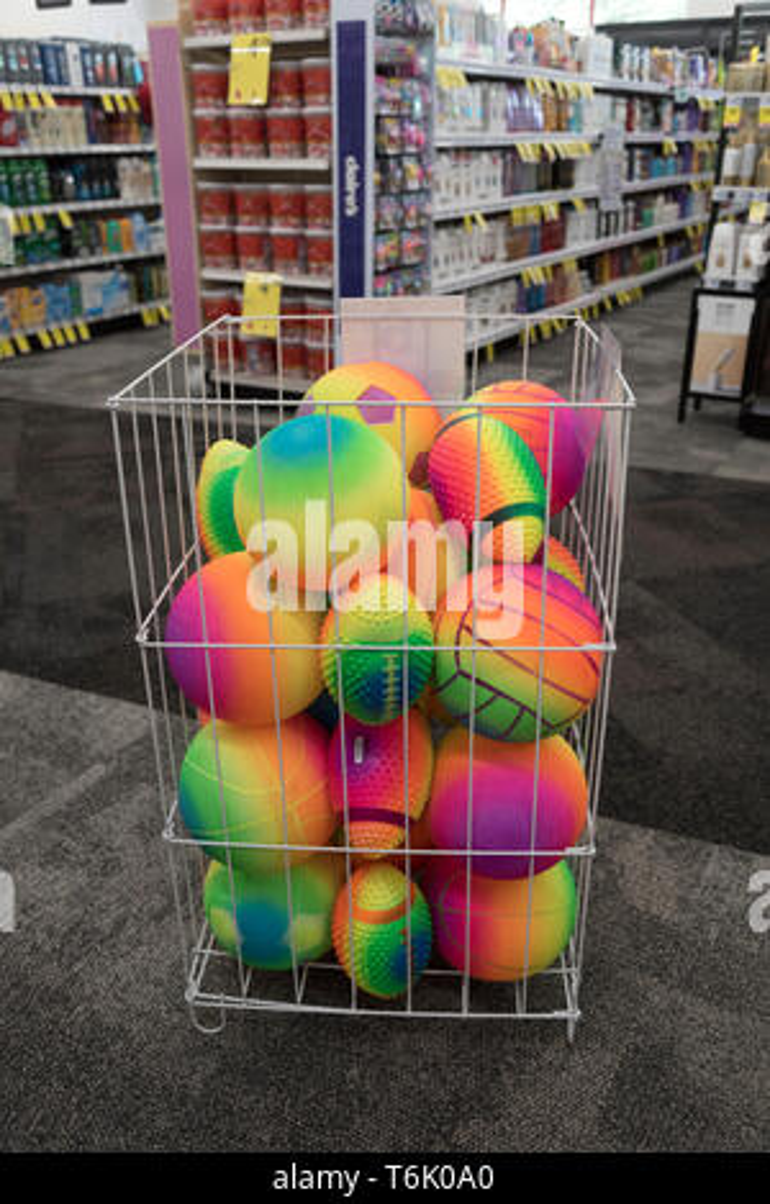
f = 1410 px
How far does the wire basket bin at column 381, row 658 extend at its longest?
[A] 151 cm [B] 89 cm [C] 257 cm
[B]

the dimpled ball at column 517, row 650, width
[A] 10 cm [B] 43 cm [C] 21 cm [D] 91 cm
[C]

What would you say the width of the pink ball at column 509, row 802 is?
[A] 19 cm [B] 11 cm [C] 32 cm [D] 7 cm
[A]

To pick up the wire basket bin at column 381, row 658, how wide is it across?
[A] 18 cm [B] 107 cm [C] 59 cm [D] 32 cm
[C]

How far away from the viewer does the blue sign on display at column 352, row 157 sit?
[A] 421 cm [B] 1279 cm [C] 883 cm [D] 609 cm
[A]

